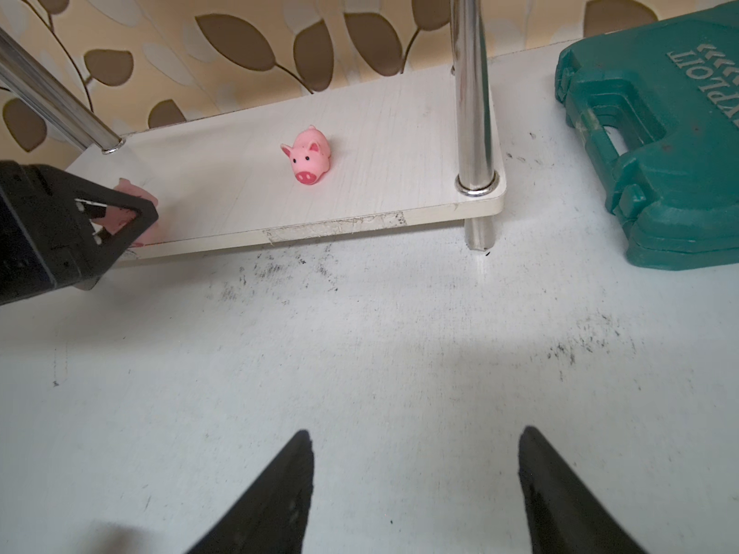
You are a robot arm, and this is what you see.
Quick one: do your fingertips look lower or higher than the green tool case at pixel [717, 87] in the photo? Lower
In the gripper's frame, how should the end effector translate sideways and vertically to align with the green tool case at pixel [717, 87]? Right 23 cm and up 10 cm
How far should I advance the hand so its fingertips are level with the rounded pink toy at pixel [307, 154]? 21 cm
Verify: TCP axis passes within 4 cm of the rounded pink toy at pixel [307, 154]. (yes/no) No
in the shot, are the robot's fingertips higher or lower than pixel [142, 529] Higher
